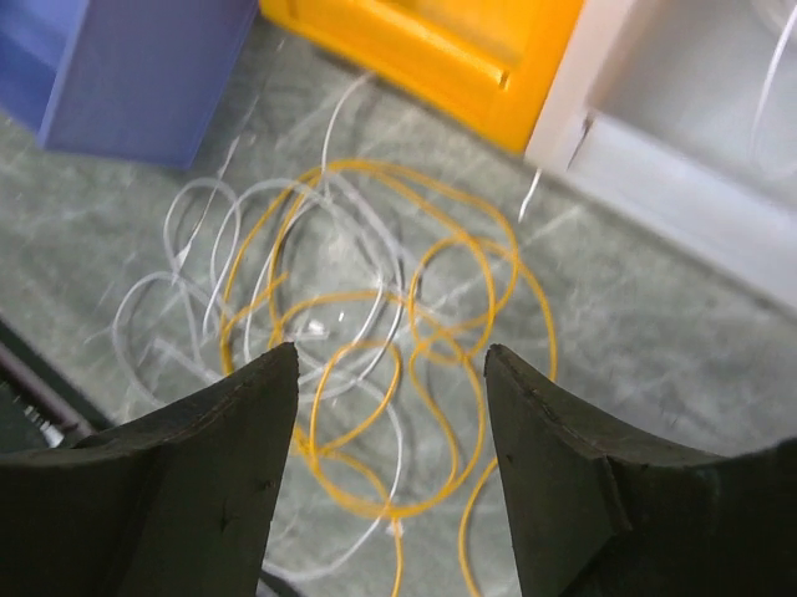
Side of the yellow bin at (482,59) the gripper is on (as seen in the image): left
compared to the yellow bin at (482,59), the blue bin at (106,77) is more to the left in this shot.
